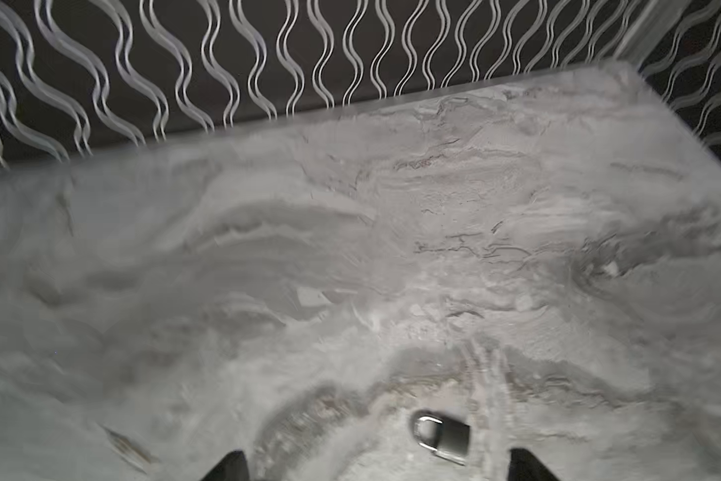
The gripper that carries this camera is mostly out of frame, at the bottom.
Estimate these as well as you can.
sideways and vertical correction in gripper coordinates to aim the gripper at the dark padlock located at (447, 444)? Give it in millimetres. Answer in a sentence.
The sideways and vertical offset from the gripper's axis to the dark padlock located at (447, 444) is 62 mm to the right and 169 mm down.
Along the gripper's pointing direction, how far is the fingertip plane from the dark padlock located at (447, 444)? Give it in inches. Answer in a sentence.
For the fingertips to be even with the dark padlock located at (447, 444), the arm must advance 5.6 in.
